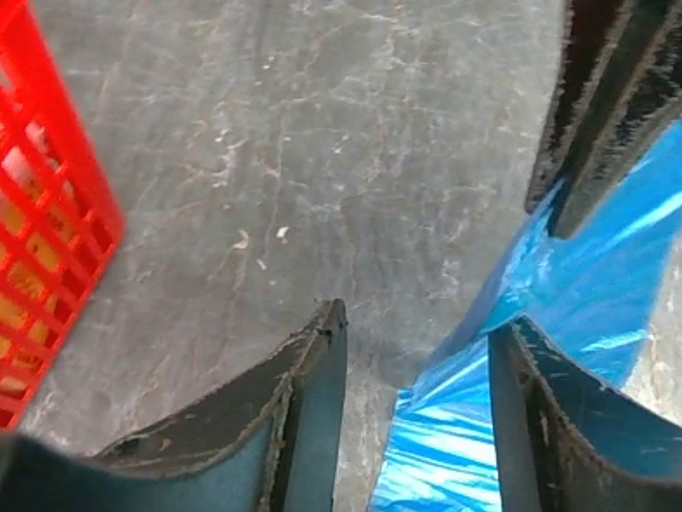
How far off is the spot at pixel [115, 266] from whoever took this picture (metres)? 0.417 m
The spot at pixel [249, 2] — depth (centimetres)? 47.3 cm
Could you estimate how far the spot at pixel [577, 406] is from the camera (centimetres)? 8.7 cm
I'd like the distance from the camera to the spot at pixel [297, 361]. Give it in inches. 4.3 in
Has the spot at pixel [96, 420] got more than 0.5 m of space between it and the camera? no
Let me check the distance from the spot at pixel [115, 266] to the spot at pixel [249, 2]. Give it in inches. 7.9 in
